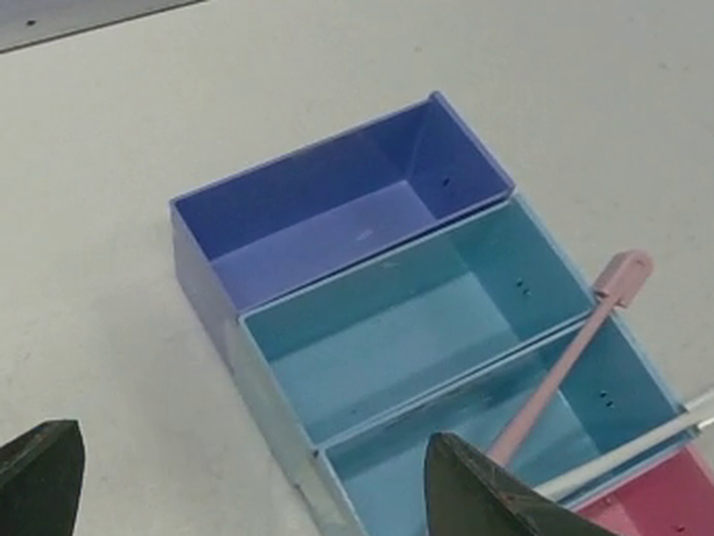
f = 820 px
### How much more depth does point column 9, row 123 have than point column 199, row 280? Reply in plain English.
The extra depth of point column 9, row 123 over point column 199, row 280 is 3.2 in.

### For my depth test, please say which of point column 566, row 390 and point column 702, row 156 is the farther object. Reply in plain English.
Between point column 566, row 390 and point column 702, row 156, the object deeper in the scene is point column 702, row 156.

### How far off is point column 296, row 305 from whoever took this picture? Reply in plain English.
Point column 296, row 305 has a depth from the camera of 16.0 in.

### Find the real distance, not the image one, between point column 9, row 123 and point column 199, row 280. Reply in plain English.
The distance of point column 9, row 123 from point column 199, row 280 is about 7.3 in.

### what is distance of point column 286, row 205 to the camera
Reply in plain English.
Point column 286, row 205 is at a depth of 18.6 in.

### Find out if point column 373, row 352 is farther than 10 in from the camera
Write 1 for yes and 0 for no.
1

